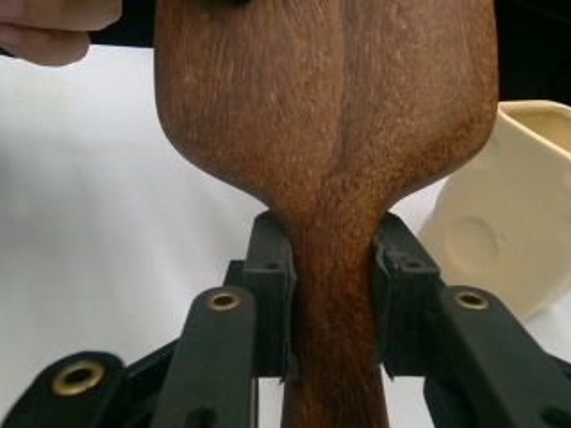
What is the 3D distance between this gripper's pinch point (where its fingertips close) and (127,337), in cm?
11.9

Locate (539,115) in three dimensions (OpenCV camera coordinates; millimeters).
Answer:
(153, -60, 229)

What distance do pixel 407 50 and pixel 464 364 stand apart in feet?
0.205

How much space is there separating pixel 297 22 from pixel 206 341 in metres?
0.064

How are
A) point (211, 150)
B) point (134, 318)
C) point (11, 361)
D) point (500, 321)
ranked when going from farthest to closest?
point (134, 318) > point (11, 361) > point (211, 150) > point (500, 321)

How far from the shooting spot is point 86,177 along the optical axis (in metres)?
0.256

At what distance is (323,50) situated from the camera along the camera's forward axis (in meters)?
0.081

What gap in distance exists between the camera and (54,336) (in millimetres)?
173

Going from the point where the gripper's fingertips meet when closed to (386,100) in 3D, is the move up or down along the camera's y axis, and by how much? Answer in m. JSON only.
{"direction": "up", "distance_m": 0.031}

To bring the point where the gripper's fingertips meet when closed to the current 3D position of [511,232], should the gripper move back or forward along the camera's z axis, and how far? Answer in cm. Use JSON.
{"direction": "forward", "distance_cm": 8.4}

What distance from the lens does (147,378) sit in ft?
0.203

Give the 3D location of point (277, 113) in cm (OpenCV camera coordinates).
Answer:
(-0.2, -2.1, 8.2)

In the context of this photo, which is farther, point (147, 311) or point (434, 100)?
point (147, 311)

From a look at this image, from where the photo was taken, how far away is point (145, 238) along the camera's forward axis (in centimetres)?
22.8

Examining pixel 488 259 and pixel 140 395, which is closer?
pixel 140 395

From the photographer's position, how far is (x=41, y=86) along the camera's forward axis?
1.079 feet

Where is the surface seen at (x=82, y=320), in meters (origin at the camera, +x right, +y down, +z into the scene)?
(-0.095, 0.050, 0.182)

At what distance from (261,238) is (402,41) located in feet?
0.169

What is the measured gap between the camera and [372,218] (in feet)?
0.274

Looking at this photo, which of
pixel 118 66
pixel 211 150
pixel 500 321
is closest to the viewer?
pixel 500 321

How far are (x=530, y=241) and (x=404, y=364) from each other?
15.2 cm

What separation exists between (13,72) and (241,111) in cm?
35.6

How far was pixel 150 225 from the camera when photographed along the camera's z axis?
237 mm

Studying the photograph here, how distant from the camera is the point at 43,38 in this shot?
14.8cm

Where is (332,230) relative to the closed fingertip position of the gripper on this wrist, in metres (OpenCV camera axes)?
(-0.001, -0.003, -0.030)

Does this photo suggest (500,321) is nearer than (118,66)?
Yes

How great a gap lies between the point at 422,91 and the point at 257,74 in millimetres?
35
